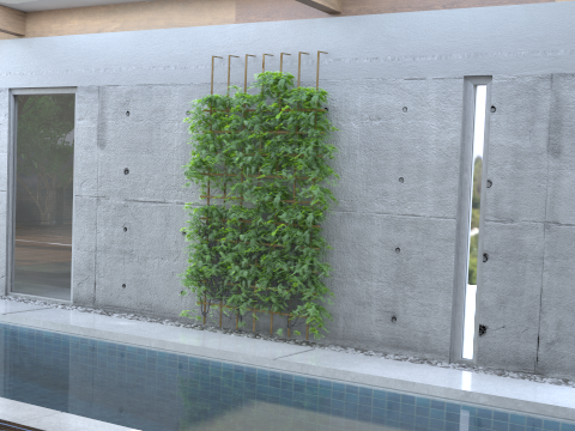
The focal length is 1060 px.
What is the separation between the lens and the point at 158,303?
11.2 metres

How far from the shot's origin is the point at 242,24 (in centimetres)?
1054

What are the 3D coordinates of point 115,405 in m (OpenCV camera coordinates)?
(-1.23, 1.37, 7.54)

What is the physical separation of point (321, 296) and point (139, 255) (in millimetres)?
2367

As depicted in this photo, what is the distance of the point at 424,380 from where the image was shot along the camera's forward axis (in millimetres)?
8653

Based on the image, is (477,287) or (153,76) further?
(153,76)

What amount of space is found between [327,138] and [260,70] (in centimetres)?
108

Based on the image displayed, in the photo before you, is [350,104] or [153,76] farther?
[153,76]

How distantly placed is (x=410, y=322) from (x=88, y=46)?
4.77 metres

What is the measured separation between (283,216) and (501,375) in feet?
7.94

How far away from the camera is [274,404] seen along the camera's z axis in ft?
25.8

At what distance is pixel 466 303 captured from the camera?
9.45 m

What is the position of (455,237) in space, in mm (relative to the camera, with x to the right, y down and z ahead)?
(1440, 195, 9420)

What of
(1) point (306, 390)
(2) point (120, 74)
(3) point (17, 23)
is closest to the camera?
(1) point (306, 390)

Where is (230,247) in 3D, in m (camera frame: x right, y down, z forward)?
(-0.56, 0.31, 10.43)

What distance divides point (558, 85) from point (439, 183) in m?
1.29

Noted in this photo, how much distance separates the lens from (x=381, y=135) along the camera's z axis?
977 cm

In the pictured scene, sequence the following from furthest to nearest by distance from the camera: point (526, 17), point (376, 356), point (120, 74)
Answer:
point (120, 74)
point (376, 356)
point (526, 17)

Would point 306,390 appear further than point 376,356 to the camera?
No

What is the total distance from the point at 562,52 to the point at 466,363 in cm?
272

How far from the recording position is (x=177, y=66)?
10967 mm

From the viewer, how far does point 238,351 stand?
31.2 ft

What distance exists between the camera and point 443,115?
9445 mm
